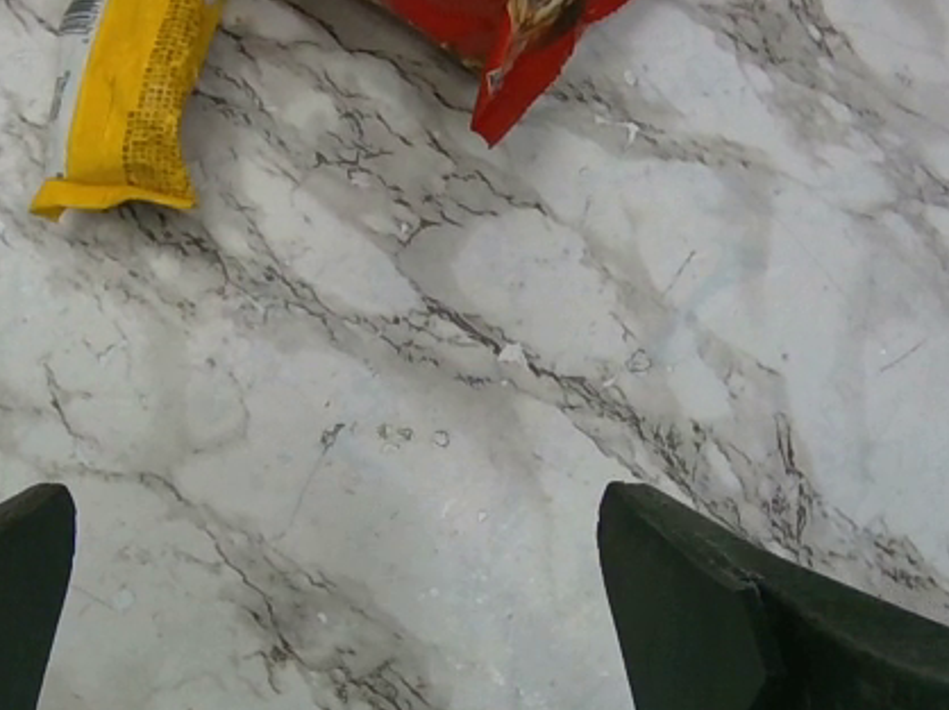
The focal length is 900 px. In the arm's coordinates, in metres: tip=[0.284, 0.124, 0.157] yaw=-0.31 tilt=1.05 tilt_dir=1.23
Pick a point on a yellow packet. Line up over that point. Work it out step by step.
Yellow packet: at (141, 17)
Where the gripper would land: (326, 518)
Gap right in the image ≈ -0.057 m
Gap up in the image ≈ 0.152 m
Image right, in the arm's axes = (cos(yaw), sin(yaw)) = (cos(-0.31), sin(-0.31)) = (0.952, -0.305)
Image up, in the arm's axes = (-sin(yaw), cos(yaw)) = (0.305, 0.952)
Move = gap right × image right + gap up × image up = -0.057 × (0.952, -0.305) + 0.152 × (0.305, 0.952) = (-0.008, 0.162) m
New position = tip + move = (0.284, 0.124) + (-0.008, 0.162) = (0.276, 0.286) m
Distance to move = √((-0.008)² + 0.162²) = 0.162 m
Lined up before moving (within 0.02 m)? 0.162 ≥ 0.02, so no
